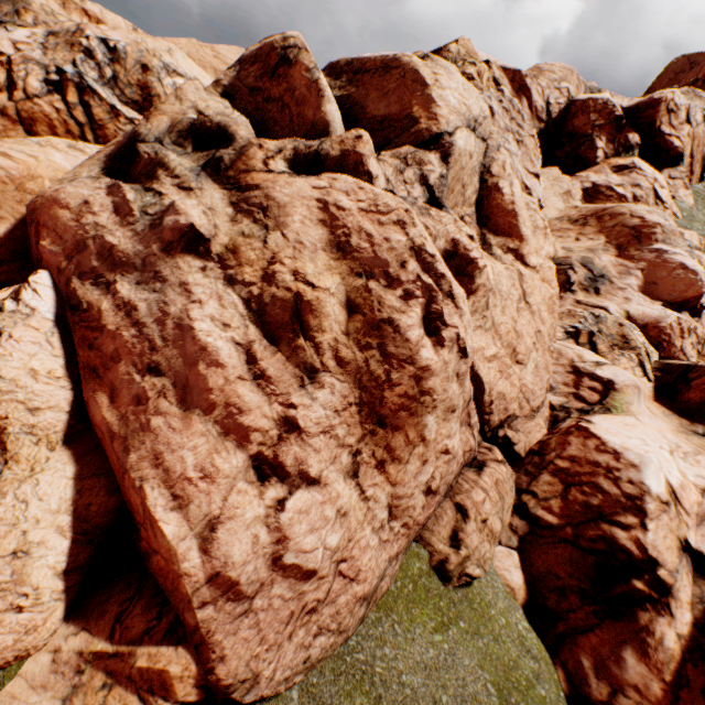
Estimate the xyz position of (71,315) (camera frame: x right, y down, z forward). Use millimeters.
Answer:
(-4582, -601, 5738)

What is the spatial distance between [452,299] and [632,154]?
27092mm

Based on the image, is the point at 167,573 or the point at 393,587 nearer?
the point at 167,573

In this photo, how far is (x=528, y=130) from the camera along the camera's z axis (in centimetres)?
1449

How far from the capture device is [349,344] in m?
5.26

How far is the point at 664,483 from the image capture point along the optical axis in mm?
6762

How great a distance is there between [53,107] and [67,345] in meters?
58.2

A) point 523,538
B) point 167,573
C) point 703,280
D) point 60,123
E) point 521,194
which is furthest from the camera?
point 60,123

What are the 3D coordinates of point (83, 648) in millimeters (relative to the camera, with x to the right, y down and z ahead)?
(-3465, 3805, 4535)

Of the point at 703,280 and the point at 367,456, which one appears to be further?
the point at 703,280

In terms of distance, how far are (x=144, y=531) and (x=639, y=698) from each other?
25.2 feet

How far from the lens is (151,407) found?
493 cm

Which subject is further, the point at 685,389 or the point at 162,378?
the point at 685,389

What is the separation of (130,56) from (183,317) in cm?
6218

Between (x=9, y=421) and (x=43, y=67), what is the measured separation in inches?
2412

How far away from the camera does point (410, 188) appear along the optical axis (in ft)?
25.4

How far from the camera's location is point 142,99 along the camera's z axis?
47812mm

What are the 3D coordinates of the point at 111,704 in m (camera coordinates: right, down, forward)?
(-2.99, 4.37, 4.38)

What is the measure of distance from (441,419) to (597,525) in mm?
3921

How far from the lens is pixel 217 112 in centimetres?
700

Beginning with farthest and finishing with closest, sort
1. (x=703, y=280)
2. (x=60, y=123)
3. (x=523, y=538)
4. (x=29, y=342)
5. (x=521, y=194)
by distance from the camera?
(x=60, y=123), (x=703, y=280), (x=521, y=194), (x=523, y=538), (x=29, y=342)

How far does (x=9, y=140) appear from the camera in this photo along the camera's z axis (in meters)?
6.73

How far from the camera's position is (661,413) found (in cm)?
1068
